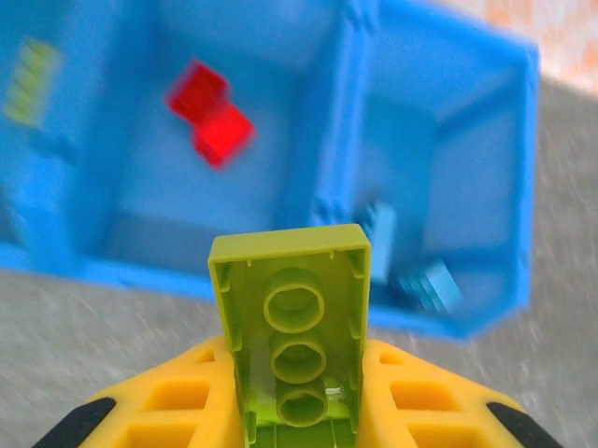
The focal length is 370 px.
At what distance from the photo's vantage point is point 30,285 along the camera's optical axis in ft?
0.881

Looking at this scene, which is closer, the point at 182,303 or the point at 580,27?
the point at 182,303

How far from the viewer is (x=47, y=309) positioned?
0.269 m

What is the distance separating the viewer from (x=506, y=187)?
0.917ft

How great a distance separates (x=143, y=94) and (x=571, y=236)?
1.558 feet

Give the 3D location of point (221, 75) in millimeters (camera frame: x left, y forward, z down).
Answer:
(65, 327, -134)

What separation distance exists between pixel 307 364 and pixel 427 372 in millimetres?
29

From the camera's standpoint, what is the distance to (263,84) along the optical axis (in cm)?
33.7

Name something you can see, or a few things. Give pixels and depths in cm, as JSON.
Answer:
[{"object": "red brick", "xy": [208, 111], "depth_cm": 29.7}, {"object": "lime green brick", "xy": [291, 281], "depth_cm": 7.9}]

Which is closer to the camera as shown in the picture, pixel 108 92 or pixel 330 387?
pixel 330 387

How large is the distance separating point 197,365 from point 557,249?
46.2 cm

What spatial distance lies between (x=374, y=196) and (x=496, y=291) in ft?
0.444

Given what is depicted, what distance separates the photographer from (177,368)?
0.076 meters

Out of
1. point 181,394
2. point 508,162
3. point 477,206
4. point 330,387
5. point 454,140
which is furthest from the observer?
point 454,140

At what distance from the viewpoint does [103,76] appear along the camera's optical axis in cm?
20.3

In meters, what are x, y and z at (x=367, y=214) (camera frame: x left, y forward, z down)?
(-0.064, 0.323, -0.009)

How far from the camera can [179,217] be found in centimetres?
30.2

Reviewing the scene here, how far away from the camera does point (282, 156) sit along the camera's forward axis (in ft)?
1.092
